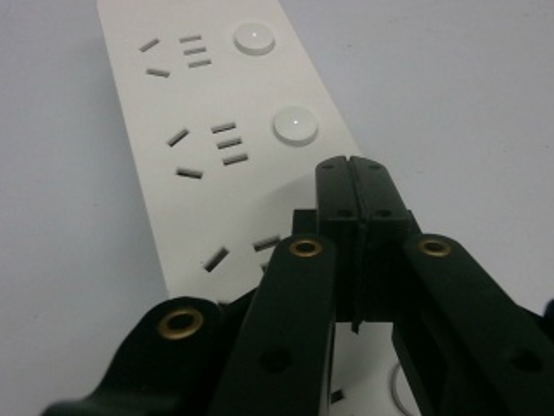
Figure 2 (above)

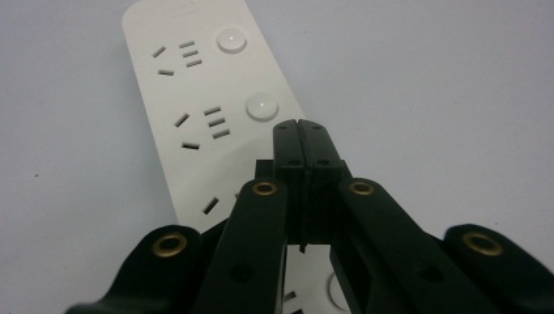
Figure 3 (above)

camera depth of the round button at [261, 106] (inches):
5.1
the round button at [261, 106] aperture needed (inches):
0.6
